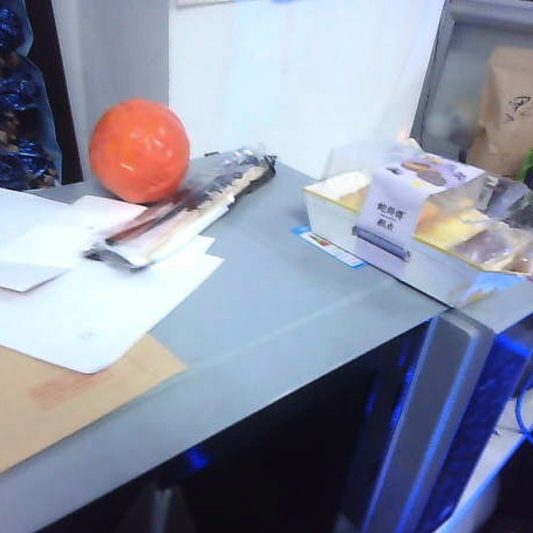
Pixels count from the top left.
Is the orange ball less than 500 millimetres away from the gripper tips or not?
Yes.
